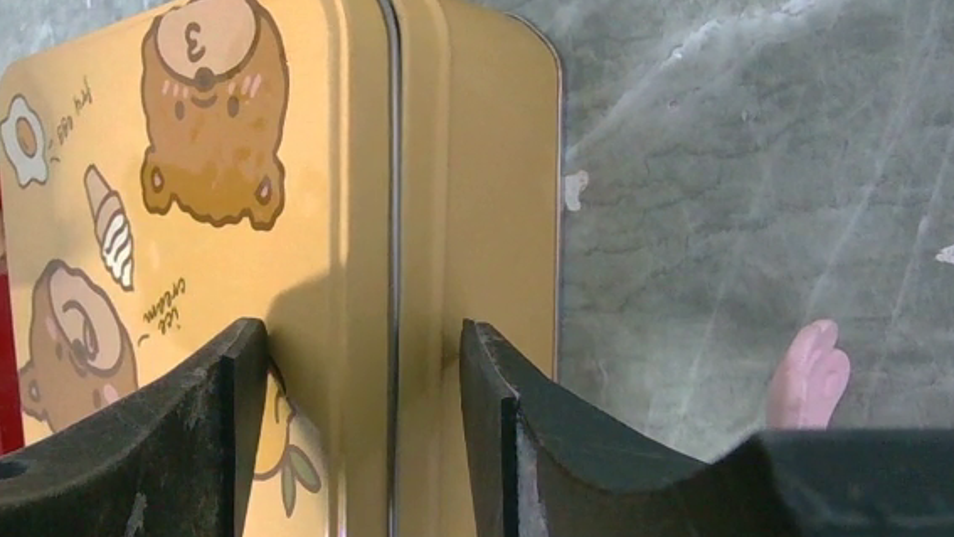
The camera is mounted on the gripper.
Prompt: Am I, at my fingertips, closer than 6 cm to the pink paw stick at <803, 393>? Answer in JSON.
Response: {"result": false}

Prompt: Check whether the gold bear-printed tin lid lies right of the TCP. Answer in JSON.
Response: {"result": false}

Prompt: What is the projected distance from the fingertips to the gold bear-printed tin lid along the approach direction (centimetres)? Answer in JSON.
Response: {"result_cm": 4.7}

